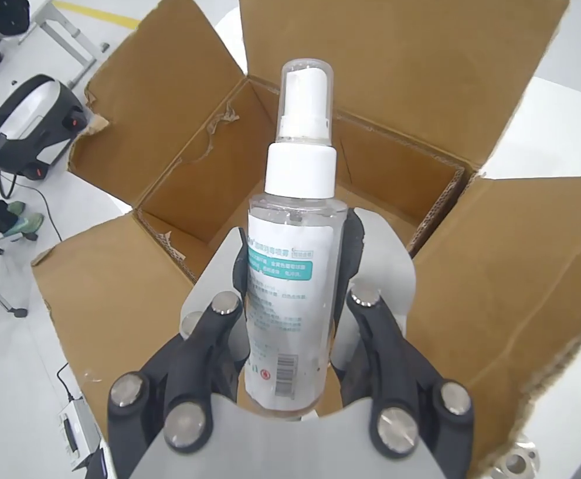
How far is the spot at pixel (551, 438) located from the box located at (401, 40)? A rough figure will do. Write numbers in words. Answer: Forty-two centimetres.
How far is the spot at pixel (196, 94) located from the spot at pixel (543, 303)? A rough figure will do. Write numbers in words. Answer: Thirty-seven centimetres.
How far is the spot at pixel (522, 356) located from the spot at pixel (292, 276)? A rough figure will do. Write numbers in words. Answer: Twelve centimetres.
